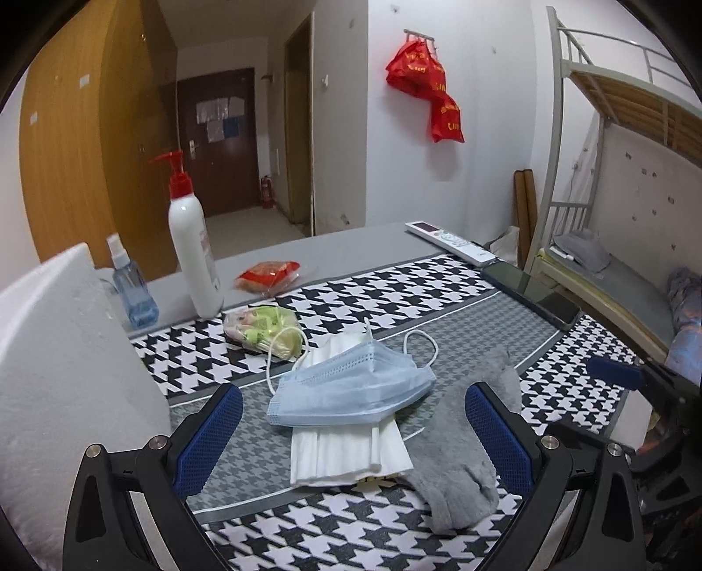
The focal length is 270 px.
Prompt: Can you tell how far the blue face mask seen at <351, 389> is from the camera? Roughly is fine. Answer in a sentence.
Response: The distance from the camera to the blue face mask seen at <351, 389> is 159 mm.

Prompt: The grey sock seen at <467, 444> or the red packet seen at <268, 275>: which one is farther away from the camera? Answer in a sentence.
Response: Measured from the camera, the farther of the grey sock seen at <467, 444> and the red packet seen at <268, 275> is the red packet.

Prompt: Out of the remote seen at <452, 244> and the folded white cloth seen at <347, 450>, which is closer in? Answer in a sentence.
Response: Comparing how far the remote seen at <452, 244> and the folded white cloth seen at <347, 450> are from the camera, the nearer is the folded white cloth.

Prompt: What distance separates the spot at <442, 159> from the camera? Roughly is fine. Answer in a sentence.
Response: The camera is separated from the spot at <442, 159> by 1366 mm.

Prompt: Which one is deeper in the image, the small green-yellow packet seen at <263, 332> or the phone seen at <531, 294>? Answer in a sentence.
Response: Of the phone seen at <531, 294> and the small green-yellow packet seen at <263, 332>, the one sitting further away is the phone.

